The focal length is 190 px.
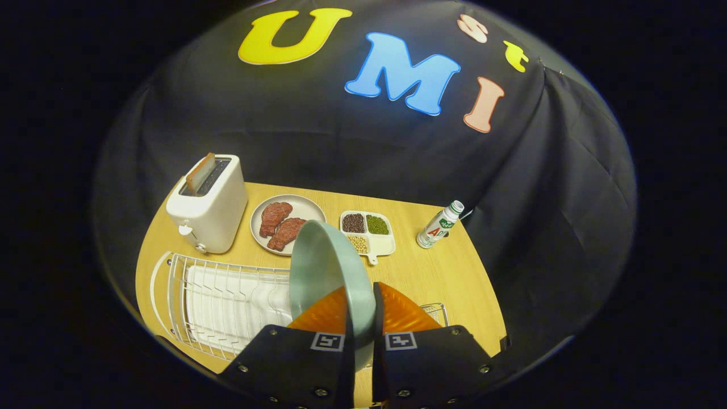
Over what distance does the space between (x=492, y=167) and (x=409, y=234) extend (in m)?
0.624

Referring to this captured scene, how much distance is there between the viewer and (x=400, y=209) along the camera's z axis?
0.685 m

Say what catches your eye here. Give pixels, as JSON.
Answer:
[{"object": "dish rack", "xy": [221, 301]}]

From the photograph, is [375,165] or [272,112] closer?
[272,112]

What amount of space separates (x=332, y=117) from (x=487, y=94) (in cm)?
61.1

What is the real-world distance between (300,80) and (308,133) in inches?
8.05

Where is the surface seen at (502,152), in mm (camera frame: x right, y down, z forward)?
(665, -338, 699)

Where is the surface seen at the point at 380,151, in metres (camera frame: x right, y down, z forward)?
(0.044, -0.245, 0.629)

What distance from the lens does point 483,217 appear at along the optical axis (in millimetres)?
871

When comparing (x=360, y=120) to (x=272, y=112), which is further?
(x=360, y=120)

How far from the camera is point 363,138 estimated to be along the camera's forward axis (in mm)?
576

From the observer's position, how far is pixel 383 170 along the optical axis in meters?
0.694

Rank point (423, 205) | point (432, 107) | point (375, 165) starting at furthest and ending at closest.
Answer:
point (423, 205) > point (375, 165) > point (432, 107)

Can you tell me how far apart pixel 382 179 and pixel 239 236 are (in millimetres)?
559

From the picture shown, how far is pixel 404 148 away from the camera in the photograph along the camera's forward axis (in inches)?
24.98

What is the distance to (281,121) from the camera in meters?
0.449

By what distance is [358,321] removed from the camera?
0.087 m

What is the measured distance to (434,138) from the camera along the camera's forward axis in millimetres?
618
